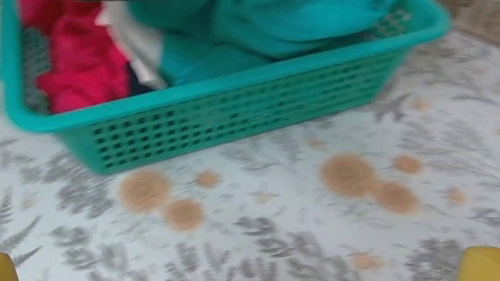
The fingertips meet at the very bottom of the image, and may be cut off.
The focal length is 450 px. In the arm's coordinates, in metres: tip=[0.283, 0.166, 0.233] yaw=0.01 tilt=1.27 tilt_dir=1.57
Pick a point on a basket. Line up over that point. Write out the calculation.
Basket: pixel (127, 133)
Where the gripper would land: below the picture
Error right in the picture: about -0.075 m
Error up in the picture: about 0.181 m
Picture right, in the arm's axes = (cos(yaw), sin(yaw)) = (cos(0.01), sin(0.01)) = (1.000, 0.010)
Picture up, in the arm's axes = (-sin(yaw), cos(yaw)) = (-0.010, 1.000)
Move = error right * picture right + error up * picture up = -0.075 * (1.000, 0.010) + 0.181 * (-0.010, 1.000) = (-0.077, 0.180) m
New position = tip + move = (0.283, 0.166) + (-0.077, 0.180) = (0.206, 0.346) m
Distance to move = sqrt((-0.077)^2 + 0.180^2) = 0.196 m
Lined up to begin with (within 0.02 m)? 0.196 >= 0.02, so no
